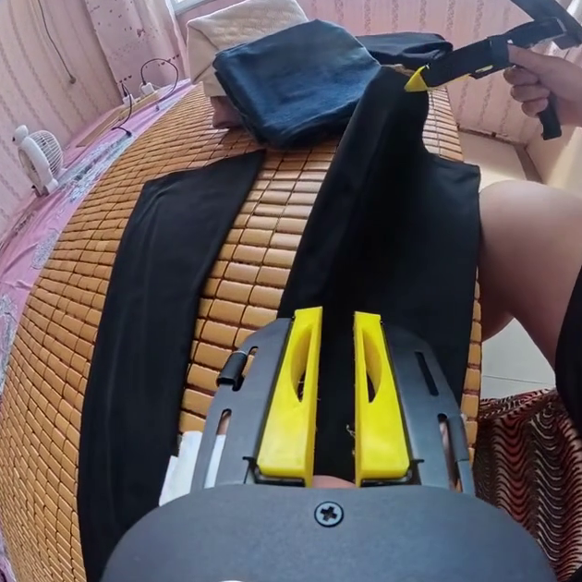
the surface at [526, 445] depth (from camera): 24.4 centimeters
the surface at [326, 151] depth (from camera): 44.0 centimeters
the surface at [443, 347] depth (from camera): 23.7 centimeters
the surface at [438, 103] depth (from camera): 47.7 centimeters
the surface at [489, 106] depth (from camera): 115.6 centimeters
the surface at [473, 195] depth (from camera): 32.0 centimeters
